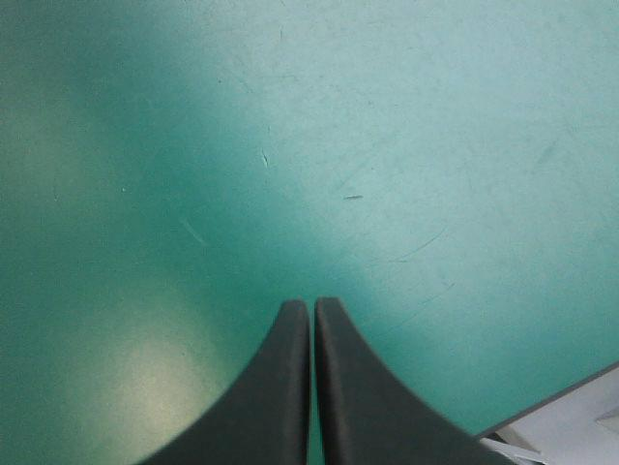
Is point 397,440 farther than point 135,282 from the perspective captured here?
No

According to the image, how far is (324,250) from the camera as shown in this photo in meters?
0.250

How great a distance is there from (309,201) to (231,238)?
0.149 ft

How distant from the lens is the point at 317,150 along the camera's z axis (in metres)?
0.257

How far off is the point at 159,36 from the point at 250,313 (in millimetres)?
163

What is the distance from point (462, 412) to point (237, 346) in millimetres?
116

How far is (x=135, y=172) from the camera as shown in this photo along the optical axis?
0.263m

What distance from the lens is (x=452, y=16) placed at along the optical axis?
0.862 feet

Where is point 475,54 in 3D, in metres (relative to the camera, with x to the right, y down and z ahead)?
(0.091, -0.083, 0.259)

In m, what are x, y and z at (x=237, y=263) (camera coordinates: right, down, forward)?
(-0.036, 0.029, 0.252)

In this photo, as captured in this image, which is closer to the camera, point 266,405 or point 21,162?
point 266,405

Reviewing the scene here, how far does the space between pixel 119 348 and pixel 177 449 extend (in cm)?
20.9

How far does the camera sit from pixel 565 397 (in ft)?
0.821

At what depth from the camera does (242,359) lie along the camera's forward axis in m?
0.246

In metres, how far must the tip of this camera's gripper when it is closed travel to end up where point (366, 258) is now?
0.132

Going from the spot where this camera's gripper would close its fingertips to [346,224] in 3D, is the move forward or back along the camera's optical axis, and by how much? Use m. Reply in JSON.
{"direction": "forward", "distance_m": 0.131}

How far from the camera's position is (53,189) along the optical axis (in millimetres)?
265

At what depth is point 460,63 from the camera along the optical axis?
25.9 centimetres

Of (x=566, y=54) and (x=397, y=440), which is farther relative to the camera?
(x=566, y=54)

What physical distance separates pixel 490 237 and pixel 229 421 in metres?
0.206

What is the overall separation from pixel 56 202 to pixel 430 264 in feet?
0.667

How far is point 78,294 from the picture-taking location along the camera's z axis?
10.06 inches

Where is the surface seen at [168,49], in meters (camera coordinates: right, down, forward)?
(-0.077, -0.090, 0.272)

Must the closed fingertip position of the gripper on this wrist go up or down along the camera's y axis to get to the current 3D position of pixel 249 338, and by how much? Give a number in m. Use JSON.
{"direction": "down", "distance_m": 0.035}

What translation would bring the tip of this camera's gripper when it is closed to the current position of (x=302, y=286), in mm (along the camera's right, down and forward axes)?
(-3, 9, 128)
